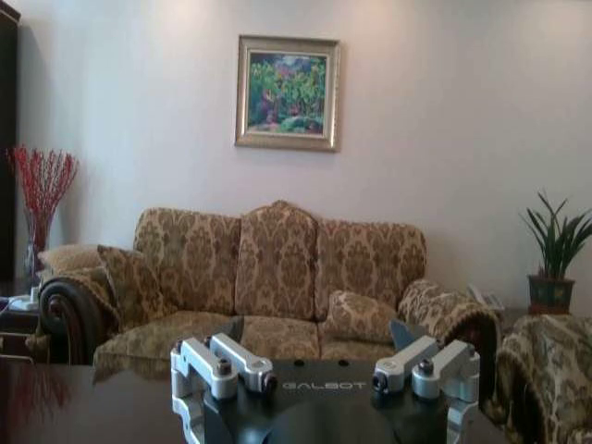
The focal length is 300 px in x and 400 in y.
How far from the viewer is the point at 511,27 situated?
2296 millimetres

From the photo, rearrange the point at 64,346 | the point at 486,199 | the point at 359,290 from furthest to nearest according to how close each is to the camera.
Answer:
the point at 486,199
the point at 359,290
the point at 64,346

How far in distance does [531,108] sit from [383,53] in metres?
1.17

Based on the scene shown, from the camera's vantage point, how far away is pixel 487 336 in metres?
1.40

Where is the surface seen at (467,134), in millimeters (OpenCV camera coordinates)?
(1295, -525, 2295)

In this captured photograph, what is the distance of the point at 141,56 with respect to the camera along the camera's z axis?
94.31 inches

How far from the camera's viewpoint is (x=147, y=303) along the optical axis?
1.71 metres

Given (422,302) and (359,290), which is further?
(359,290)

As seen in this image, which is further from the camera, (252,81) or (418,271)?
(252,81)

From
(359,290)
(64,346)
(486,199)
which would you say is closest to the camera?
(64,346)

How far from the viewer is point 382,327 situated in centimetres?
155.8

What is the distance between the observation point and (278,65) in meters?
2.34

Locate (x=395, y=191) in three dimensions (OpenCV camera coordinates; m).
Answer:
(0.744, -0.202, 2.312)

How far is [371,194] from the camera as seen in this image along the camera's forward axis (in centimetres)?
232.0

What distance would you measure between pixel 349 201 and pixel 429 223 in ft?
2.05

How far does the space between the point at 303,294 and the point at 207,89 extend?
1.43 metres

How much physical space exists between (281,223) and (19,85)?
232.9 cm

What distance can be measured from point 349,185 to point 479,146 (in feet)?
3.35

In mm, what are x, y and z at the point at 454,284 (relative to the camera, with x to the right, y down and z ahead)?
(1172, 329, 2250)

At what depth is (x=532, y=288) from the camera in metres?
2.13

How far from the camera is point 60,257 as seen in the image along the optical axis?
1936 mm

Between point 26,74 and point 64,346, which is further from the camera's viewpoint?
point 26,74

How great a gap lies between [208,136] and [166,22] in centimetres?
76.8
